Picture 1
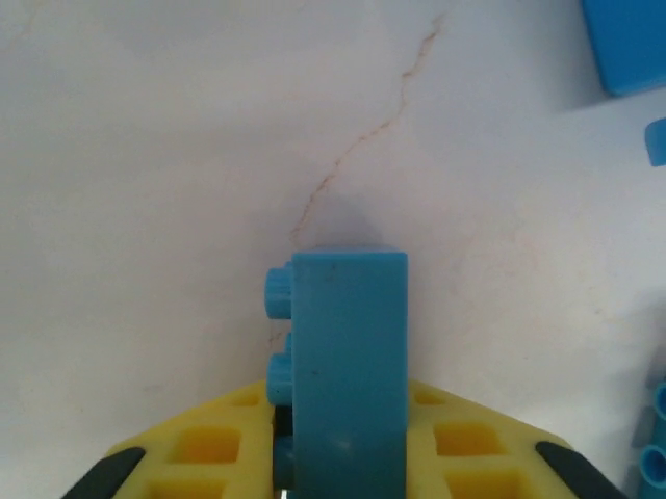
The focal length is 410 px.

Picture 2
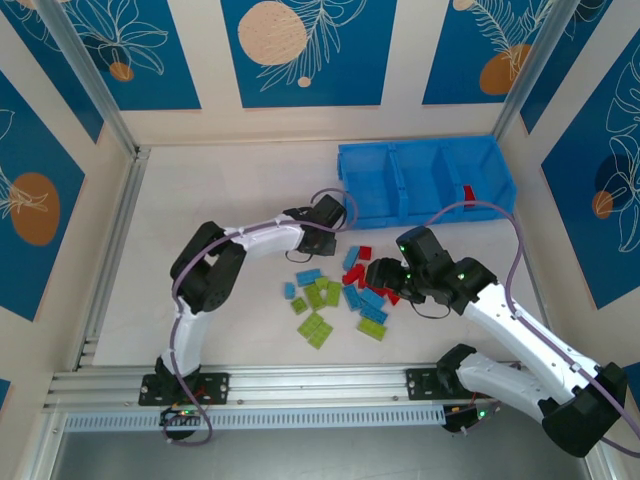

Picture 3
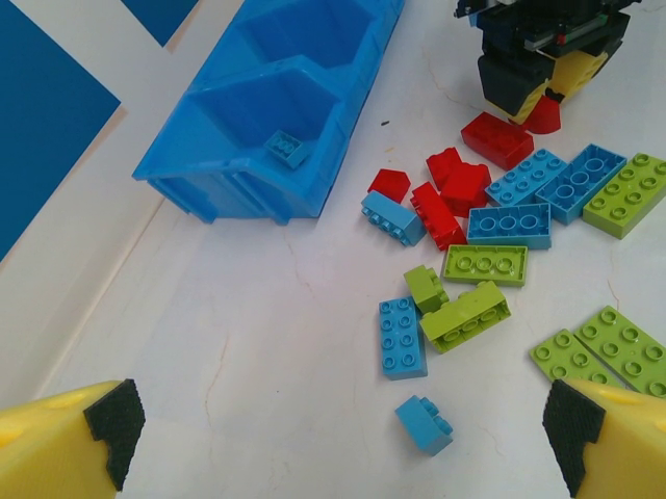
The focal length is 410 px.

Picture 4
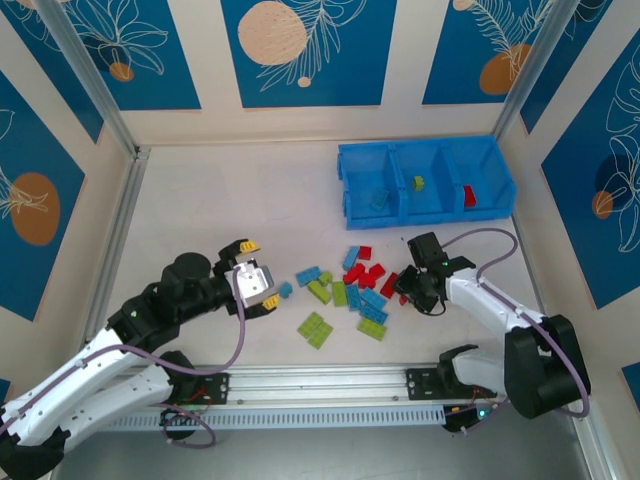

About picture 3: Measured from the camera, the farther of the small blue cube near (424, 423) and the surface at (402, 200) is the surface at (402, 200).
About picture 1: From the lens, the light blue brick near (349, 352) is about 6.7 cm away.
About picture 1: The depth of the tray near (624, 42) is 9.0 cm.
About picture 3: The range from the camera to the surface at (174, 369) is 46.1 cm.
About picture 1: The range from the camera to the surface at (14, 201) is 9.3 cm.
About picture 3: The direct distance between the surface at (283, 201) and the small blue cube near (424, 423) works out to 27.1 cm.
